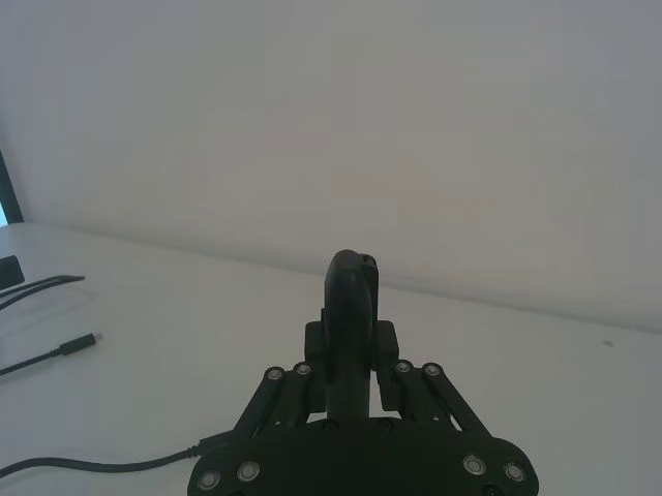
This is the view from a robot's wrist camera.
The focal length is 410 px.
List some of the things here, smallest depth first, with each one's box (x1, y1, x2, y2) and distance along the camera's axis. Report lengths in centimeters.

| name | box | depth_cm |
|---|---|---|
| black plastic part | [323, 250, 379, 419] | 13.1 |
| black USB cable | [0, 334, 101, 376] | 37.6 |
| black plastic part | [0, 152, 24, 223] | 70.5 |

